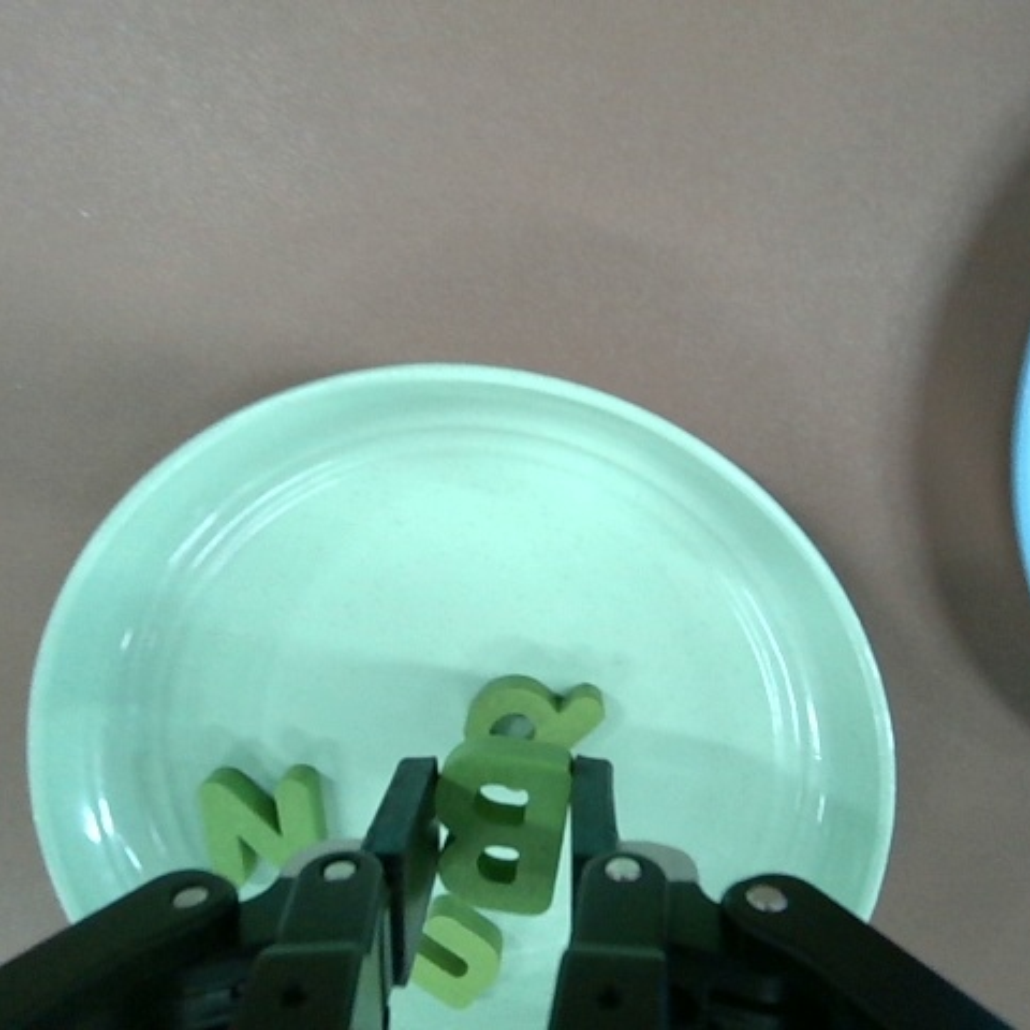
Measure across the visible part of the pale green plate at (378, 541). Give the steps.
Physical size ≈ 17.9 cm
Opposite edges: (43, 642), (865, 639)
Apparent size = √((865 - 43)² + (642 - 639)²) = 822 px
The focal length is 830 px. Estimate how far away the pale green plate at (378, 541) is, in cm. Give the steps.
Distance from the camera = focal length × physical size / apparent size = 830 × 17.9 / 822 = 18.1 cm
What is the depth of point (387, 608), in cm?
20.4
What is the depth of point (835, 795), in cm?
19.5
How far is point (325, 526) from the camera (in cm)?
20.0
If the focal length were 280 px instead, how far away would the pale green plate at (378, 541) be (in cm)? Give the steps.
Distance from the camera = focal length × physical size / apparent size = 280 × 17.9 / 822 = 6.1 cm
